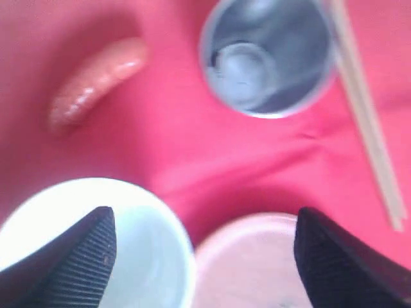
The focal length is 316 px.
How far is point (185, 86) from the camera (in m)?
0.253
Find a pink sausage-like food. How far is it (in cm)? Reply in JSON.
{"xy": [97, 80], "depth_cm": 22.6}
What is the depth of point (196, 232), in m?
0.256
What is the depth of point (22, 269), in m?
0.075
